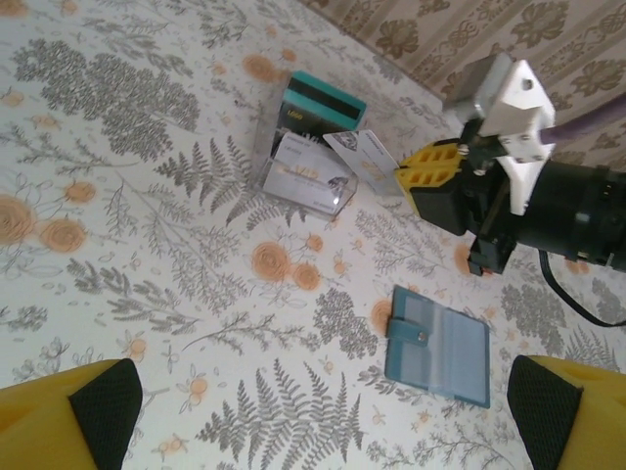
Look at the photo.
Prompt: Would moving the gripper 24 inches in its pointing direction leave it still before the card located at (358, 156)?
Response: no

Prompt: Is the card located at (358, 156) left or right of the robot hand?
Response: It's right for the card located at (358, 156).

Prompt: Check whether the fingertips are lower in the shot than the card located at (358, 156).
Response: Yes.

